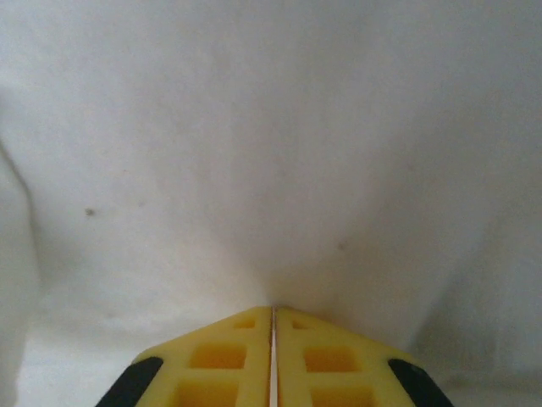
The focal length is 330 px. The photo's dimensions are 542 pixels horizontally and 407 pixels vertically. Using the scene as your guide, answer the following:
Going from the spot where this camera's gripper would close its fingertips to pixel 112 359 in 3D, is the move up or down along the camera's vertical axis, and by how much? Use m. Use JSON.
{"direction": "down", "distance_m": 0.027}

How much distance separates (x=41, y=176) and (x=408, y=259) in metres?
0.097

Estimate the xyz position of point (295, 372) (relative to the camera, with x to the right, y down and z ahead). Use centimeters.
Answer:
(0.5, 3.1, 6.1)

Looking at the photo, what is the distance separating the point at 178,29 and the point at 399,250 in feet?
0.214

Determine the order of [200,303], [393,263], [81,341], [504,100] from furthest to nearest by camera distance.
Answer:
[81,341], [200,303], [393,263], [504,100]

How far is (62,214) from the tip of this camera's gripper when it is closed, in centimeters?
6.8

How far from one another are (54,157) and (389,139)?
3.20 inches

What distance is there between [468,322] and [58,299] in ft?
0.424

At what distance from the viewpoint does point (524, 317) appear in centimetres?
7.7

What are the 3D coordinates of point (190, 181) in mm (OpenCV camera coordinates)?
(-19, -5, 79)

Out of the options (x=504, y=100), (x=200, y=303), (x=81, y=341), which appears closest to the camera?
(x=504, y=100)

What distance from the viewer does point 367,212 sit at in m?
0.072

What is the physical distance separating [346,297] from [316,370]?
0.069ft

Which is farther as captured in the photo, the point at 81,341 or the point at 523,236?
the point at 81,341

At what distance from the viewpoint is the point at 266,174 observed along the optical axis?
0.073m

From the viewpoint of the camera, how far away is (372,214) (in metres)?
0.072

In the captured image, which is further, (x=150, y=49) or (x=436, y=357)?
(x=436, y=357)

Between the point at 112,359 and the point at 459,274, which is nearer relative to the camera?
the point at 459,274

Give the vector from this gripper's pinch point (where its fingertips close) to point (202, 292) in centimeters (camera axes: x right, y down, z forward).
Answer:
(-2.1, -0.7, 0.4)

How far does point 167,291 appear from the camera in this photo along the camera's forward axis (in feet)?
0.332

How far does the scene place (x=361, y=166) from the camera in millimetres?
67

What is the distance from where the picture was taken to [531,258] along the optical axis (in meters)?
0.069

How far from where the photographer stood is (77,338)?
0.418 feet

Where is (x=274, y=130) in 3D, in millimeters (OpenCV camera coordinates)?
(1, -15, 68)

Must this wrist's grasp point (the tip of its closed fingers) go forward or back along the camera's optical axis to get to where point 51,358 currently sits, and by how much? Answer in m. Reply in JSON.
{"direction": "forward", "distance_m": 0.044}

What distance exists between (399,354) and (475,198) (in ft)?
0.113

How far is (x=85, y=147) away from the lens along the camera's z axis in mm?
81
